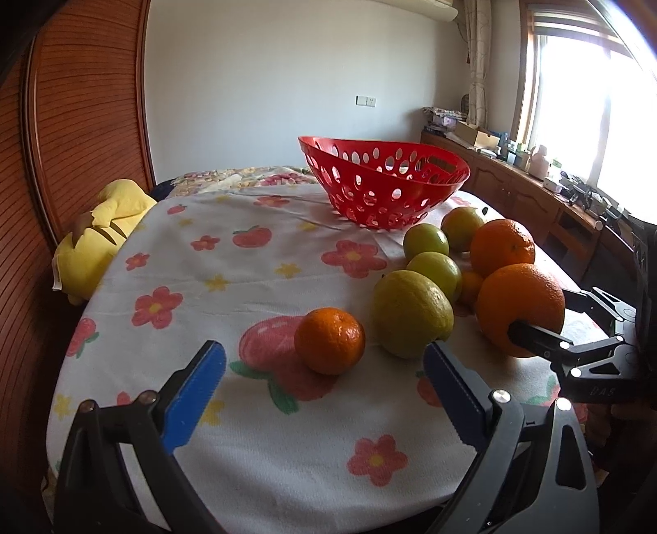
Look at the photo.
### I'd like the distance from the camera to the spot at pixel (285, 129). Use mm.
around 1822 mm

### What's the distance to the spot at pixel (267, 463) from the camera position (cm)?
around 11.2 cm

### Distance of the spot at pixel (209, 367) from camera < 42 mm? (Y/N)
N

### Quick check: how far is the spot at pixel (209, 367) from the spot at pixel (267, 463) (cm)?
around 7.5 cm

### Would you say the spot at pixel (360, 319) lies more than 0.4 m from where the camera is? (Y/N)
N

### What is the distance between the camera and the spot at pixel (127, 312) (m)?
around 0.185 m

